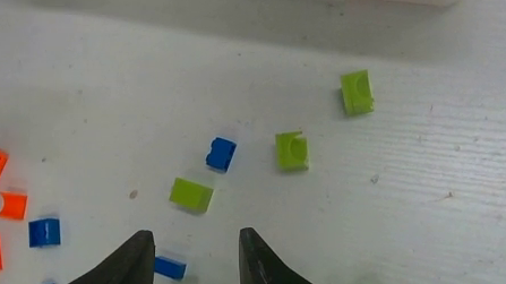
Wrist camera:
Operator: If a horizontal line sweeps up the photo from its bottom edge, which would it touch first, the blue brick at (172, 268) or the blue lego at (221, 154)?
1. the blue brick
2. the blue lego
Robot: 1.
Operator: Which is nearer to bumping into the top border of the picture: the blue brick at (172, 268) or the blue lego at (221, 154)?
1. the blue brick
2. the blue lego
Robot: 2.
